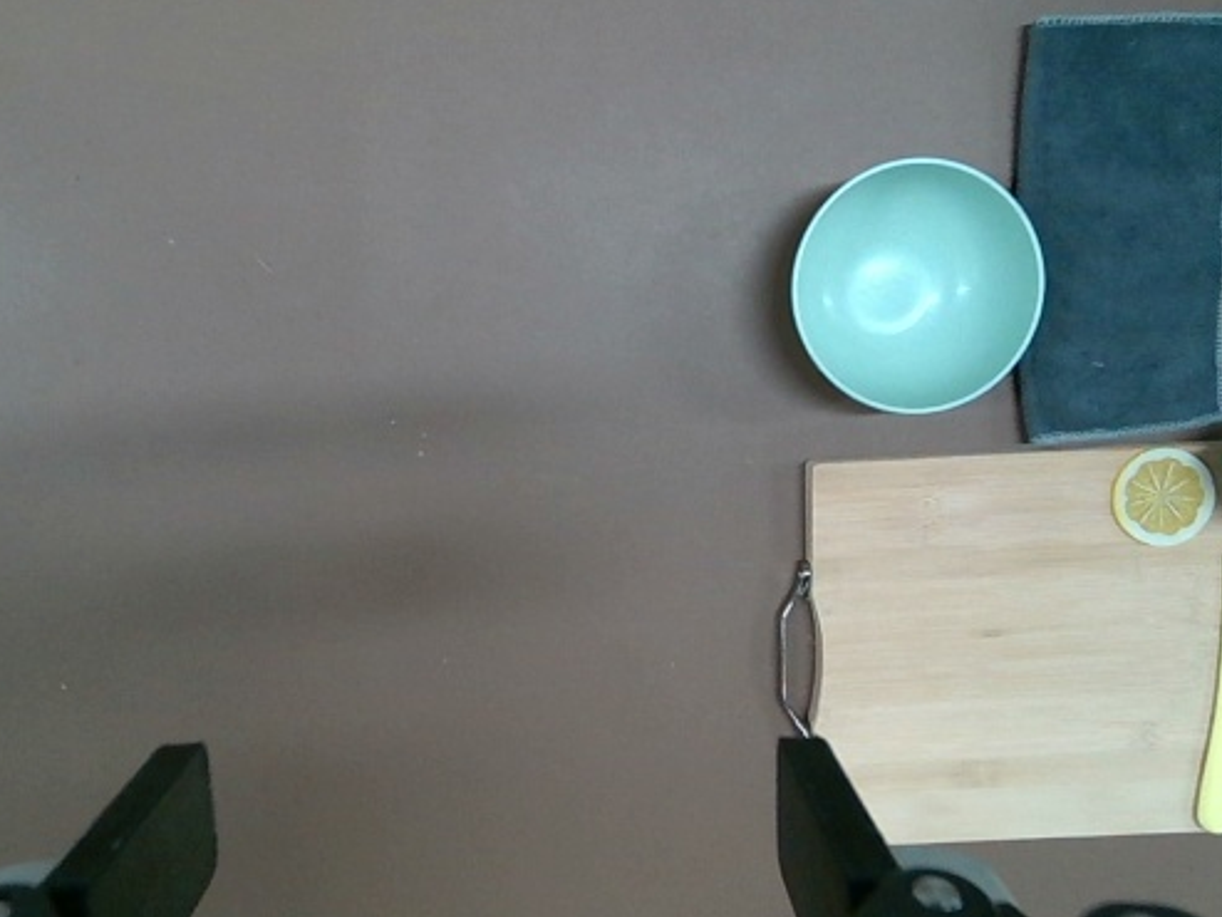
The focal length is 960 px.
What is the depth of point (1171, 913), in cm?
9.7
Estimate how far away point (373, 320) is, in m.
0.553
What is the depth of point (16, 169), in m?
0.543
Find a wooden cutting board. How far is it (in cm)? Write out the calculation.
Position in the image: (1019, 685)
Endpoints: (1074, 448), (1089, 832)
Span in the image = √((1089 - 1074)² + (832 - 448)²) = 384 px
True span ≈ 23.5 cm
Depth = focal length × true span / span in the image = 960 × 23.5 / 384 = 58.8 cm
